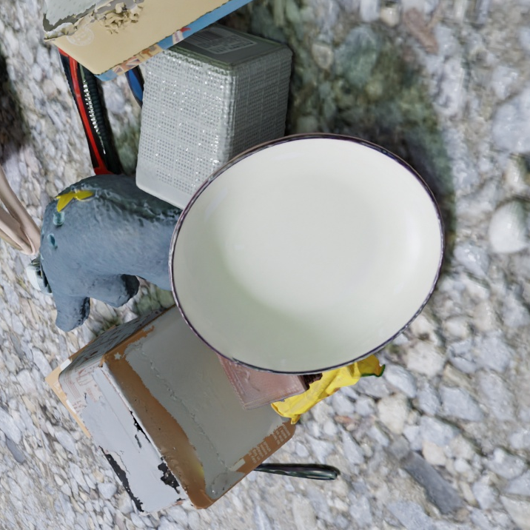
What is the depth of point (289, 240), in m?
0.467
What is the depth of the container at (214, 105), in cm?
50.5
